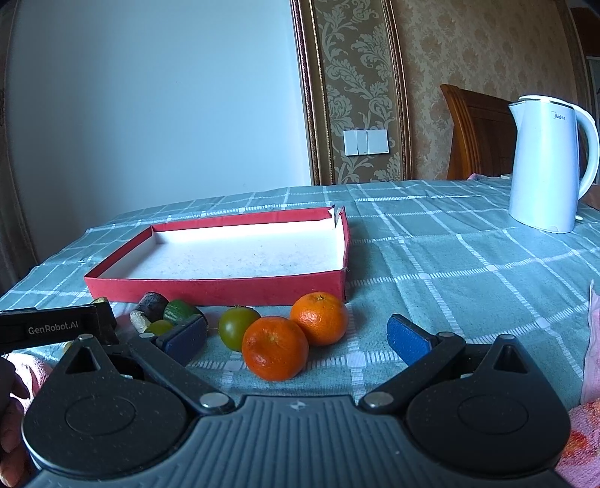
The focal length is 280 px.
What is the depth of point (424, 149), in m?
1.023
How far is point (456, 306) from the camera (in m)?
0.221
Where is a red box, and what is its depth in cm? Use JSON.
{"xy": [265, 258], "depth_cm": 35.0}
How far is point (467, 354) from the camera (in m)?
0.077
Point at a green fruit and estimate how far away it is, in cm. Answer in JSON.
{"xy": [234, 322], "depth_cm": 19.8}
